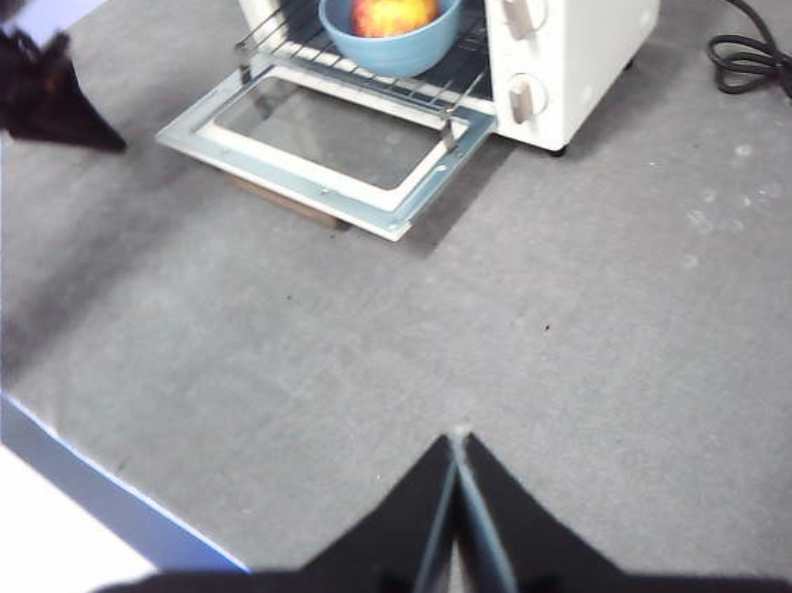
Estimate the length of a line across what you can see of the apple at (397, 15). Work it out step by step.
Actual size ≈ 6.8 cm
Edges: (352, 15), (436, 15)
Size in the image = 436 − 352 = 84 px
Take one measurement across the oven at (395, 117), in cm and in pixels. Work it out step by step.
Actual size ≈ 39.5 cm
Edges: (178, 117), (586, 117)
Size in the image = 586 − 178 = 408 px
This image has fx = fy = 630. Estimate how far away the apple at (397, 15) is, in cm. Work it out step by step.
Depth = focal length × actual size ÷ size in the image = 630 × 6.8 ÷ 84 = 51.0 cm
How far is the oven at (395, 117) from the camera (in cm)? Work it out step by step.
Depth = focal length × actual size ÷ size in the image = 630 × 39.5 ÷ 408 = 61.0 cm
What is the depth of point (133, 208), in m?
0.617
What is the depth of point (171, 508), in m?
0.441
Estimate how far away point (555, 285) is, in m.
0.510
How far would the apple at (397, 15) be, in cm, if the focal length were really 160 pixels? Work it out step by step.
Depth = focal length × actual size ÷ size in the image = 160 × 6.8 ÷ 84 = 13.0 cm
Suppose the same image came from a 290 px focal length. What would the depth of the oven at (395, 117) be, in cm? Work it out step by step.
Depth = focal length × actual size ÷ size in the image = 290 × 39.5 ÷ 408 = 28.1 cm
